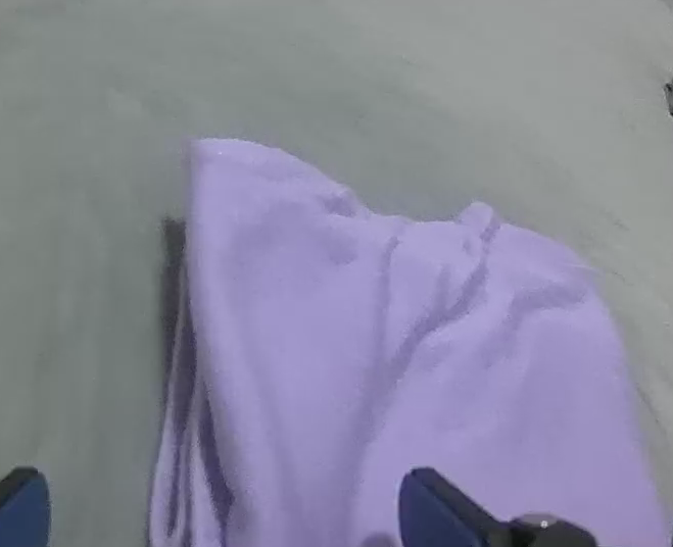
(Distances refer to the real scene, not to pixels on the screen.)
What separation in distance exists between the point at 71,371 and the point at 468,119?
0.878ft

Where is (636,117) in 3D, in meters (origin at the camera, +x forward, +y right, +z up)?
(0.573, 0.243, 0.124)

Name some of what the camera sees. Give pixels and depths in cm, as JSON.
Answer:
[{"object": "lilac garment", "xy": [392, 389], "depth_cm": 21.2}]

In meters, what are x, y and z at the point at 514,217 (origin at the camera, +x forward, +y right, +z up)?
(0.344, 0.082, 0.026)

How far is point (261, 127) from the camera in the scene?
0.921 feet

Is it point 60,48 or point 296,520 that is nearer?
point 296,520

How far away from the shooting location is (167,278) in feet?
0.69

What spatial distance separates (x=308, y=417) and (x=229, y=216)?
57 mm

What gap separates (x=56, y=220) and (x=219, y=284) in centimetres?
5.3

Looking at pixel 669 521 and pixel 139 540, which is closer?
pixel 139 540

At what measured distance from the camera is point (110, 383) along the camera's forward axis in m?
0.18

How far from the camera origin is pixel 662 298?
388 mm

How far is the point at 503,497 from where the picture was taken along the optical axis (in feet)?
0.69

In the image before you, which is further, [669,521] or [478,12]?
[478,12]

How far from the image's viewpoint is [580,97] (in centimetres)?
52.0

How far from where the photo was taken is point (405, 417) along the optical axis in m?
0.21

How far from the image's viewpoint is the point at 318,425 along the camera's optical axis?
0.589ft

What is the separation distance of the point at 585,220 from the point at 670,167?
21.0 centimetres
